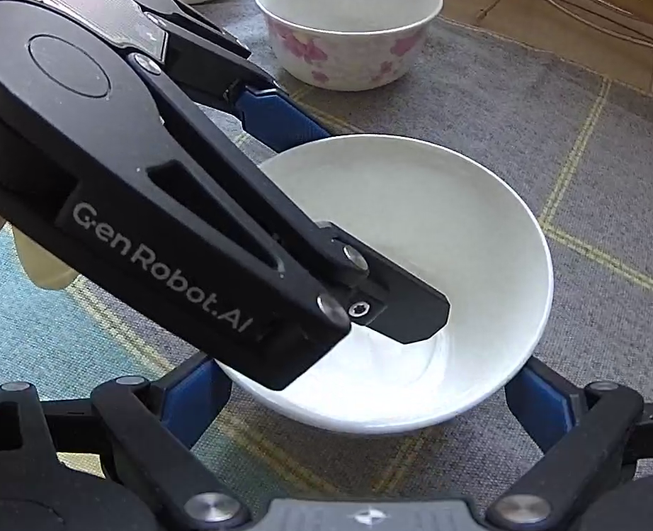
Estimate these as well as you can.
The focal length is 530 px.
camera to the spot at (379, 396) distance pls Relative to the camera, the spot at (379, 396) sits at a depth of 14.6 cm.
depth of the spot at (364, 37) The depth of the spot at (364, 37) is 24.0 cm.
Tell me the distance from the camera to the spot at (410, 134). The estimated depth of the spot at (410, 134) from the camera is 27.2 cm.
How far into the scene is the spot at (342, 271), counting from the camera? The image puts the spot at (342, 271) at a depth of 10.5 cm.
I'd like to know the distance between the spot at (410, 134) and the spot at (379, 396). The estimated distance from the spot at (379, 396) to the spot at (410, 134) is 16.8 cm.
Give me the depth of the spot at (444, 165). The distance between the camera and the spot at (444, 165) comes out to 16.8 cm.
